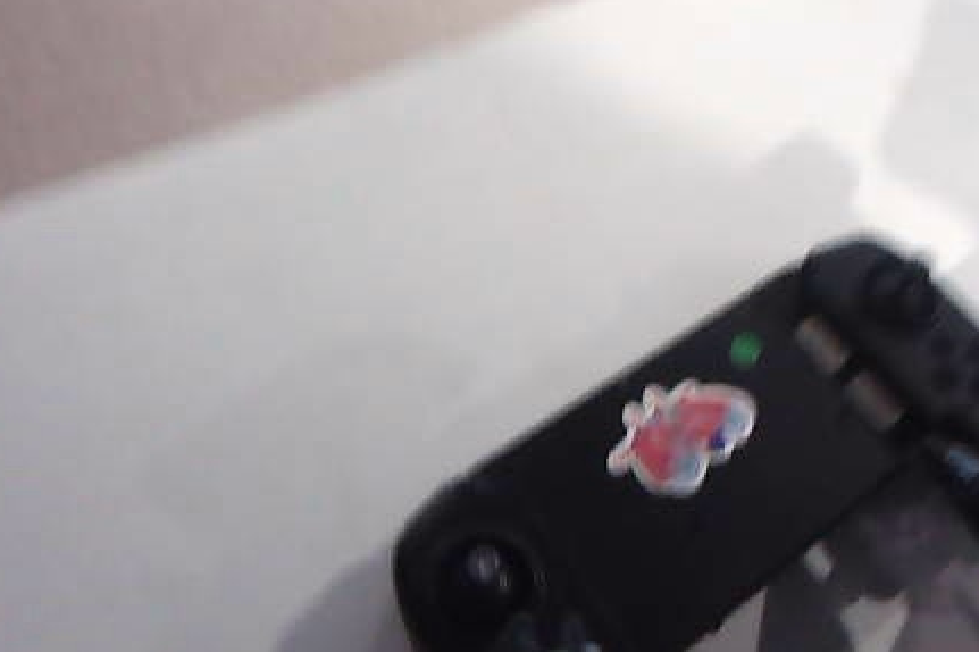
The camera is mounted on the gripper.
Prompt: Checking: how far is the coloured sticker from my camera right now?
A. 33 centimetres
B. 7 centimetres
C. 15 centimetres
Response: A

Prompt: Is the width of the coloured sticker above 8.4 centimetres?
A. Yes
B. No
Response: B

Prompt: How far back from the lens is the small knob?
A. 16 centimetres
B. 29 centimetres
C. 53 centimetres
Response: B

